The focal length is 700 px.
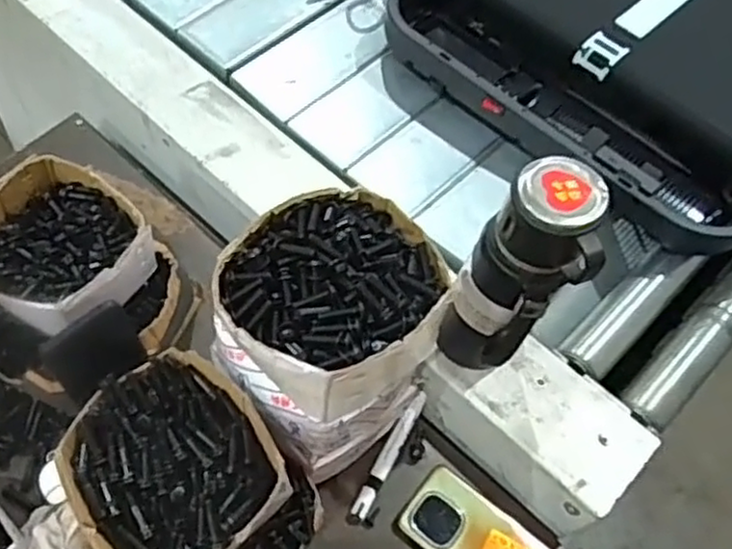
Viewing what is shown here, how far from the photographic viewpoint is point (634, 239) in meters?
0.821

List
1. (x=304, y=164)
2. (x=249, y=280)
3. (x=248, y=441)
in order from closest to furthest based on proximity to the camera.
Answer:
(x=249, y=280)
(x=248, y=441)
(x=304, y=164)

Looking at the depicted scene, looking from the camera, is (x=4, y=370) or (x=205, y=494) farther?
(x=4, y=370)

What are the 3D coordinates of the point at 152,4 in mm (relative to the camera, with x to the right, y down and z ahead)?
(-281, -354, 891)

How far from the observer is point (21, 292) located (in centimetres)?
62.0

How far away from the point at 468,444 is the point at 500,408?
73 millimetres

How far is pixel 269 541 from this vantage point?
57.7cm

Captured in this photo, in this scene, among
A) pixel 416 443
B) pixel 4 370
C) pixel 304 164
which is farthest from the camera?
pixel 304 164

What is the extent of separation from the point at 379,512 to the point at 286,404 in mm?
194

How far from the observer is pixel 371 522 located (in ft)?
2.174

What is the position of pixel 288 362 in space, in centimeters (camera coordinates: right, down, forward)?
(-5.4, 6.0, 47.1)

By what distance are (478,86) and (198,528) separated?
0.543 metres

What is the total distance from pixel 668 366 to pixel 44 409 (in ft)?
2.020

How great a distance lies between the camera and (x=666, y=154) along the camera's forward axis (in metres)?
0.819

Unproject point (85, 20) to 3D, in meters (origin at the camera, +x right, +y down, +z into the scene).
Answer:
(-0.360, -0.325, 0.859)

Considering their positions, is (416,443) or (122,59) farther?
(122,59)

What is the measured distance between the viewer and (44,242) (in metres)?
0.644

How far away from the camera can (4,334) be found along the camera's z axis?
2.091 feet

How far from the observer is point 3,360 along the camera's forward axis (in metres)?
0.631

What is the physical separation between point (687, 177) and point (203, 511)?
61.8 cm

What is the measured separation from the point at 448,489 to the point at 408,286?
10.44 inches

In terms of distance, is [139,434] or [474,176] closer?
[139,434]

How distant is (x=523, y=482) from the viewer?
697mm
